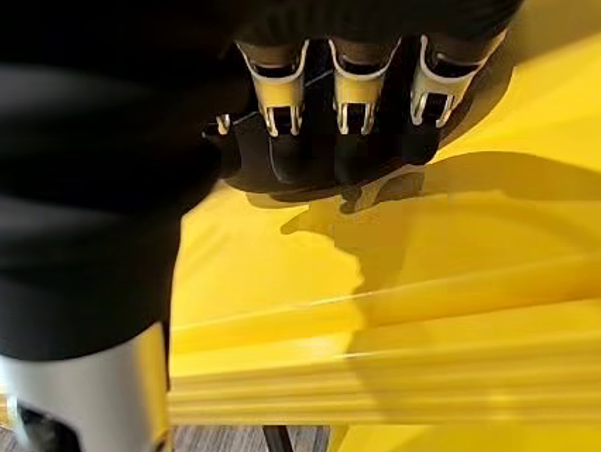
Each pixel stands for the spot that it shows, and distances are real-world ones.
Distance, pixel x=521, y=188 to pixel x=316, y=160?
roughly 0.074 m

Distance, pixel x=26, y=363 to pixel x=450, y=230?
roughly 0.112 m

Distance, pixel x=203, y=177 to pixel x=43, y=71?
roughly 0.023 m

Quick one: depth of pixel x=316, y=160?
Close to 0.171 m.

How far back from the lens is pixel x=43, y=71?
Around 0.046 m.

